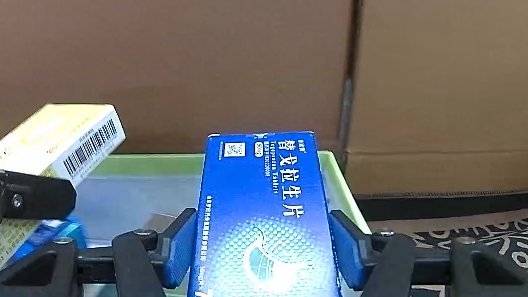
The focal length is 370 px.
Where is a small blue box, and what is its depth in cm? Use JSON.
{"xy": [264, 258], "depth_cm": 9.4}
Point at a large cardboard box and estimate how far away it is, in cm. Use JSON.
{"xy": [513, 23], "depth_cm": 32.8}
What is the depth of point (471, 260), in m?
0.077
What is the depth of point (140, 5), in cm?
25.5
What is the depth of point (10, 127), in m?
0.272
